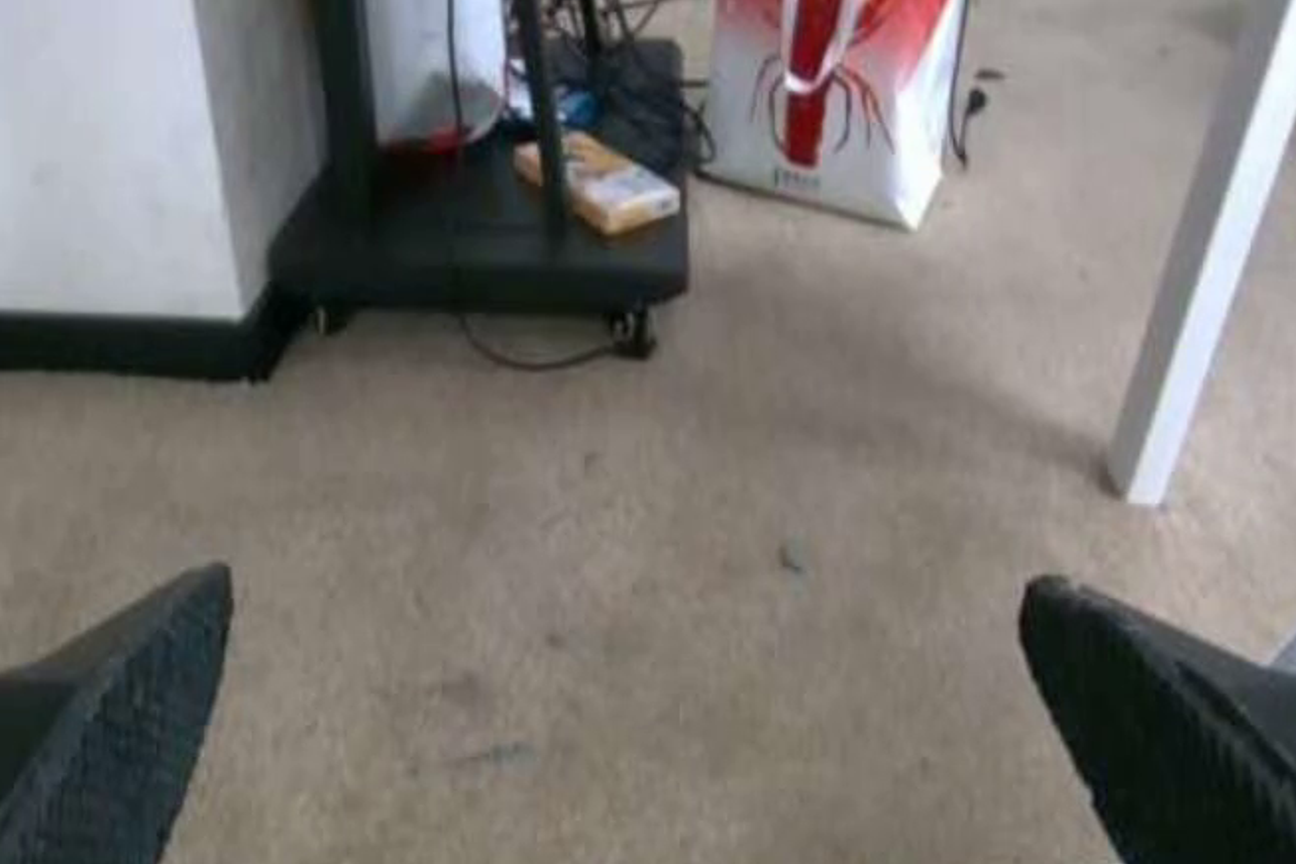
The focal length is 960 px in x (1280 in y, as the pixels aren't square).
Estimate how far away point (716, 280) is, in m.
1.066
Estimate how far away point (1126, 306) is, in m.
1.023
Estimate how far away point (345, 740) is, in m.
0.623
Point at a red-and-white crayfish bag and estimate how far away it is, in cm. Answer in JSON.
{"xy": [839, 26], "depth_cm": 108.5}
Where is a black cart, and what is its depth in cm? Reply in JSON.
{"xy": [476, 213], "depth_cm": 99.9}
